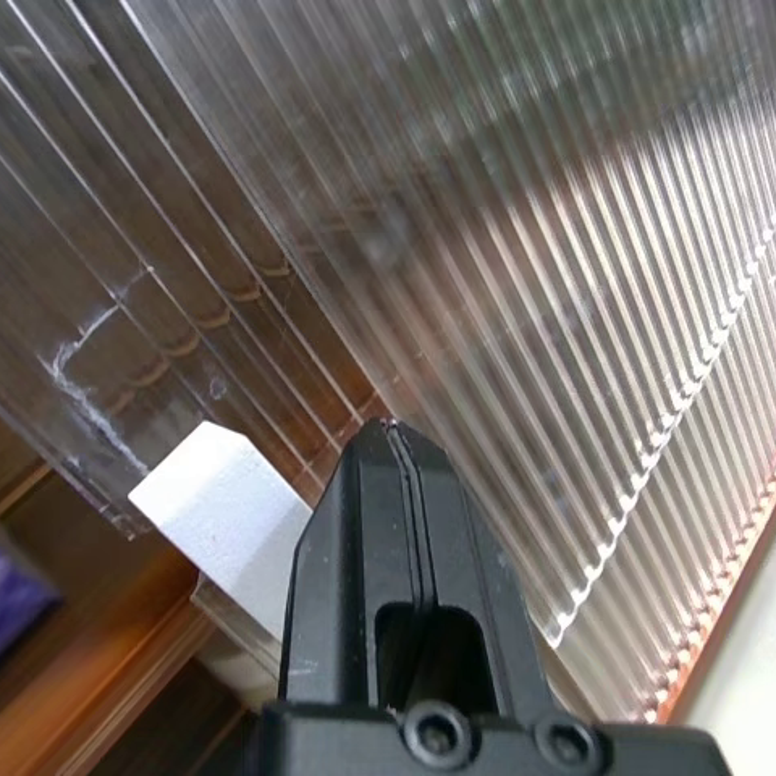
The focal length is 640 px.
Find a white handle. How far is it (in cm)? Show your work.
Position in the image: (220, 503)
Opposite edges: (200, 568), (287, 481)
Size in pixels = √((287 - 200)² + (568 - 481)²) = 123 px
Real size ≈ 1.6 cm
Distance from the camera = focal length × real size / size in pixels = 640 × 1.6 / 123 = 8.3 cm
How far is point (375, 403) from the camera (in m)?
0.132
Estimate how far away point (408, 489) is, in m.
0.081
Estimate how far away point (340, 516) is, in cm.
7.8
